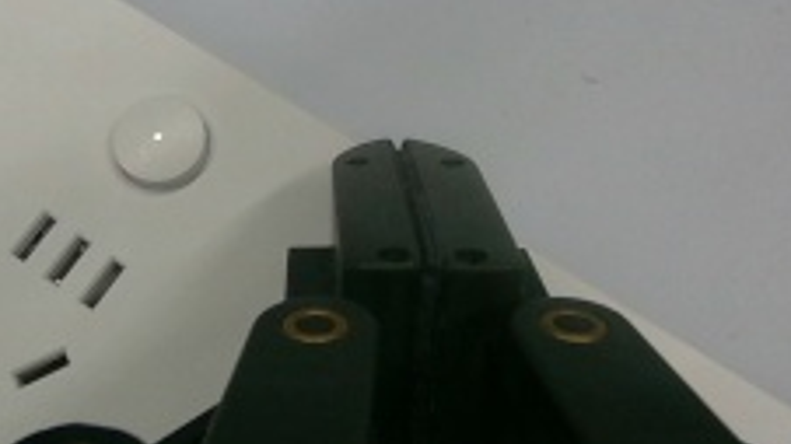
What does the round button measure across? (Unit: cm) Reply in plain English. -> It measures about 1.5 cm.
Depth reading at the round button? (Unit: cm) Reply in plain English. -> The depth is 11.4 cm.
The white power strip at (50, 194) is how far from the camera? (Unit: cm) Reply in plain English. -> About 11.3 cm.
